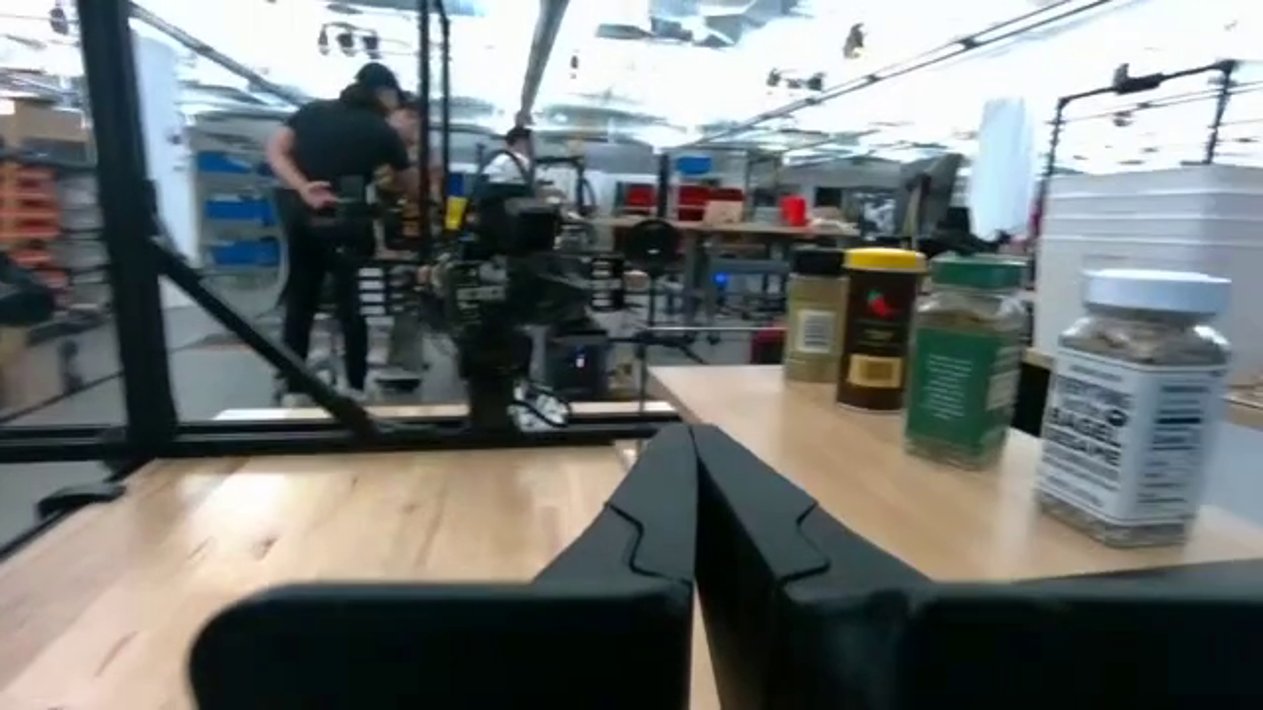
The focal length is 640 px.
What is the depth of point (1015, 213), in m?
4.203
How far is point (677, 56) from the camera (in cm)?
555.8
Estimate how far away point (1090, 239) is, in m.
1.090
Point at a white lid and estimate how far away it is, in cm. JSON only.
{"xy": [1177, 292], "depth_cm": 24.1}
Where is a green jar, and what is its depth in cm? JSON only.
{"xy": [971, 312], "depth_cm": 32.7}
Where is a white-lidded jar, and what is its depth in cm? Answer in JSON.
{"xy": [1133, 411], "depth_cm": 24.9}
